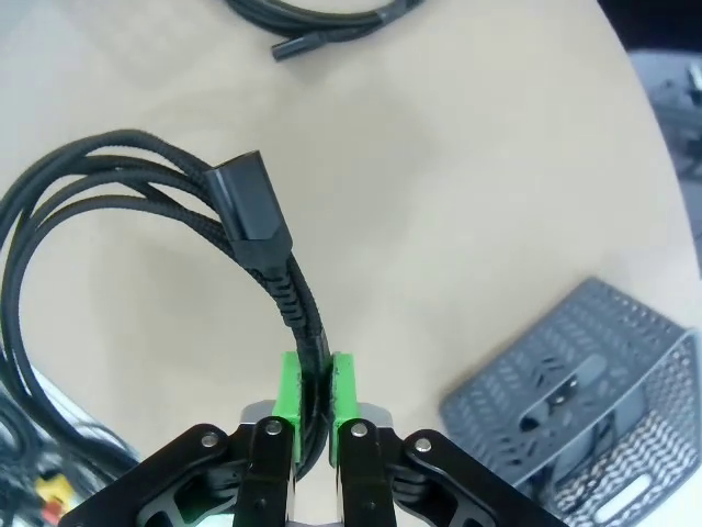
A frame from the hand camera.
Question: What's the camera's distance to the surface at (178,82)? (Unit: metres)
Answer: 0.233 metres

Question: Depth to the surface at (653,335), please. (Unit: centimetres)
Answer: 23.0 centimetres

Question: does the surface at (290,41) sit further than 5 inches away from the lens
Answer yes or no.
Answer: yes

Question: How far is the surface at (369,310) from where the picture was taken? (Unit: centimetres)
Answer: 31.0 centimetres

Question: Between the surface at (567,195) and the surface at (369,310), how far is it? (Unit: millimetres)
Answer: 191 millimetres

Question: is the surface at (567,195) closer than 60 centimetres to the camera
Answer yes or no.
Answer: yes

